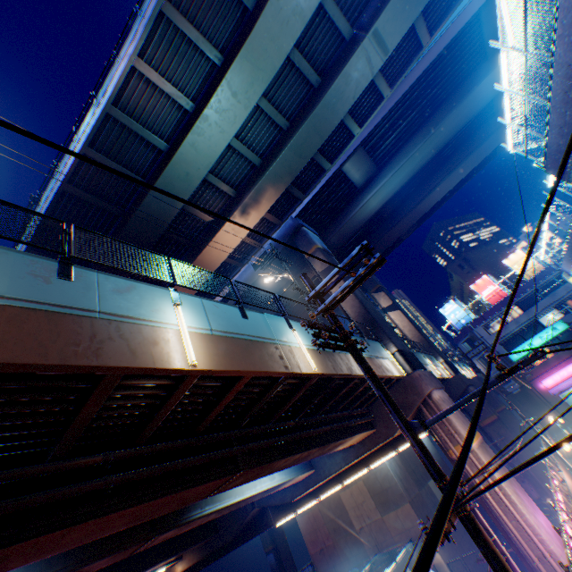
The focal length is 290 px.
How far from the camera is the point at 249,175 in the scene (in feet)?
67.3

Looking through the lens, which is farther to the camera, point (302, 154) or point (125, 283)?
point (302, 154)

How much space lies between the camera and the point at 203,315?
8.09 metres

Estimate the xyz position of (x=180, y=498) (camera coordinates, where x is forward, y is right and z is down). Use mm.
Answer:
(8461, -3133, 6280)

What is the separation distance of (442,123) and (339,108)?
1212cm

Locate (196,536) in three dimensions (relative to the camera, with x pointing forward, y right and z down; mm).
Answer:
(22000, -6909, 19284)

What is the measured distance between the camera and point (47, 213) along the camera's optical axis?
54.9 ft

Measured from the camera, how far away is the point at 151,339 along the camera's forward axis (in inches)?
247

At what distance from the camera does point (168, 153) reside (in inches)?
658

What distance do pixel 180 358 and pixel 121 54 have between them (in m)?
17.1

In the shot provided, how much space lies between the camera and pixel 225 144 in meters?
16.8

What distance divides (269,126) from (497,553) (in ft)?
68.6

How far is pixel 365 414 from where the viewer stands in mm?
18328

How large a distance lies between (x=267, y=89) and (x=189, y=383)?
57.6ft

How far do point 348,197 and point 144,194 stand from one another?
1856cm

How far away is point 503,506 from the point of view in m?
13.9

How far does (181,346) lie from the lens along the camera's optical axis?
22.1 feet

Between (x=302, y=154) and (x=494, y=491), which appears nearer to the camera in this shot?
(x=494, y=491)

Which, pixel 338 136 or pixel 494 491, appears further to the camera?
pixel 338 136

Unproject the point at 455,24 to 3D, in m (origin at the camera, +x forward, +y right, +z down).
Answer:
(21.19, 12.55, -19.37)

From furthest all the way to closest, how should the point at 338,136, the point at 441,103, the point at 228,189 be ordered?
the point at 441,103 → the point at 338,136 → the point at 228,189

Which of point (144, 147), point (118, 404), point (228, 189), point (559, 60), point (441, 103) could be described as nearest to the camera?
point (118, 404)

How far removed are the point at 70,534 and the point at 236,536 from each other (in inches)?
878
